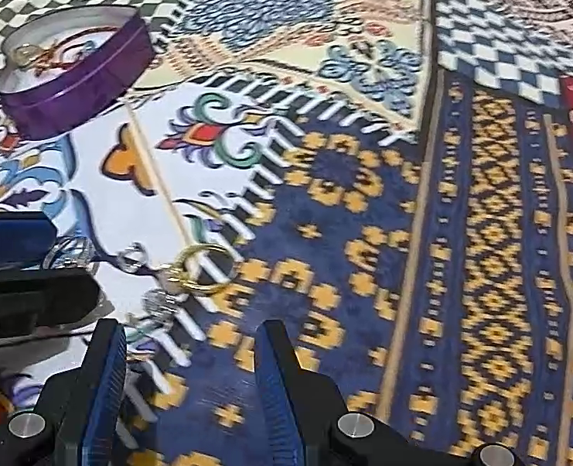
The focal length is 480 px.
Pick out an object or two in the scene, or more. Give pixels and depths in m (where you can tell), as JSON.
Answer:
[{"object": "purple tin", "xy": [75, 69], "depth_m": 0.225}, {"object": "gold ring", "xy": [200, 268]}]

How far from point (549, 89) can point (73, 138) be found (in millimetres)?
276

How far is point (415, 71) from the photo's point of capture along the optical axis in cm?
24.2

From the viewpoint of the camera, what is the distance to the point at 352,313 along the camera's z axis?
153 millimetres

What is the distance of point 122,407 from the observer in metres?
0.121

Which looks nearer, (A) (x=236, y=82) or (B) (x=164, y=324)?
(B) (x=164, y=324)

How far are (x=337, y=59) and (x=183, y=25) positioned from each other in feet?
0.408

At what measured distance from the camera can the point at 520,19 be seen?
354mm

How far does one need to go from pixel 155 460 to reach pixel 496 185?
183 mm

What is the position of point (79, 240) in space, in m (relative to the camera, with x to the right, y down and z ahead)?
(-0.075, 0.003, 0.163)

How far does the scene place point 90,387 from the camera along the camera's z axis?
8.2 centimetres

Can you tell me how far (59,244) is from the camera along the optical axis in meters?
0.161

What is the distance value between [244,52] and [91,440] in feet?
0.780

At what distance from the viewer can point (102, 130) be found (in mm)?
200

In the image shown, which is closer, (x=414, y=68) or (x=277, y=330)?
(x=277, y=330)

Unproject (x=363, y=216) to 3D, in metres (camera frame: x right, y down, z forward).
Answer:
(0.030, -0.006, 0.183)

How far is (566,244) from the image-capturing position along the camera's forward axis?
7.47 inches

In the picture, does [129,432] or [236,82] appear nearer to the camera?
[129,432]
